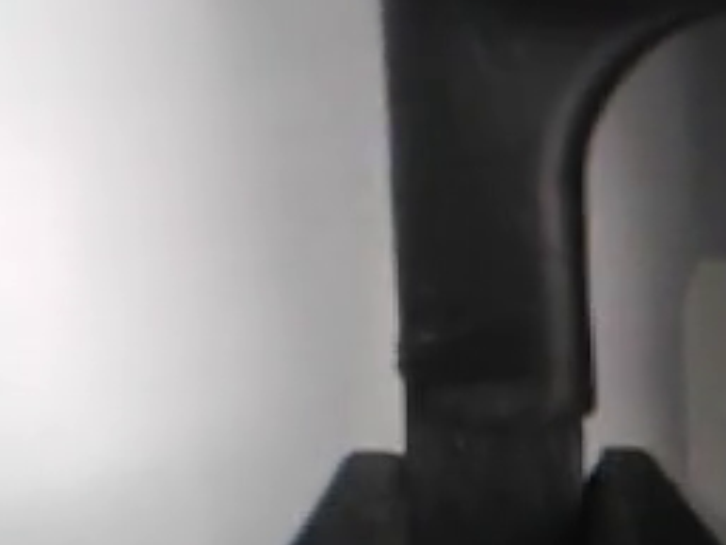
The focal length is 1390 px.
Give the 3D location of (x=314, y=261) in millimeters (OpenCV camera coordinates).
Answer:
(-5, -1, 142)

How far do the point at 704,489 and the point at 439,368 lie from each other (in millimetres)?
51

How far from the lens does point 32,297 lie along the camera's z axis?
0.147 metres

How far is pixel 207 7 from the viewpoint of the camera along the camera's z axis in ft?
0.448

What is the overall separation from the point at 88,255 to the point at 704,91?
0.210 feet

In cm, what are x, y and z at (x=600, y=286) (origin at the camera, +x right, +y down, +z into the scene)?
(2.4, 0.1, 13.9)

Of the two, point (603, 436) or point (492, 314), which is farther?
point (603, 436)

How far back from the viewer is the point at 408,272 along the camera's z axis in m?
0.103

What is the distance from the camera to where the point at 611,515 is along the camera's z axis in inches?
4.09

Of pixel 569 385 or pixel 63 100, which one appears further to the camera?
pixel 63 100

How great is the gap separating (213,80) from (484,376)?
5.0 centimetres

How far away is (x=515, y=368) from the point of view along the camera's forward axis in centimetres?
10.3

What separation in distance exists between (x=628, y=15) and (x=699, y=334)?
0.055 metres

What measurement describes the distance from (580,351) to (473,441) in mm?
11

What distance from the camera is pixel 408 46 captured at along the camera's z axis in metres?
0.099

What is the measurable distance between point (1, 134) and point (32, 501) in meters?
0.039

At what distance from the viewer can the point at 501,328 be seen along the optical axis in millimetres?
102

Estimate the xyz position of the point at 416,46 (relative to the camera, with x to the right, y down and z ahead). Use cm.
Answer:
(0.4, -1.6, 9.9)

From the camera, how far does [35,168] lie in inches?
5.64

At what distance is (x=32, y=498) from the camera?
15.3 centimetres

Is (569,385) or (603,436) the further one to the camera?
(603,436)
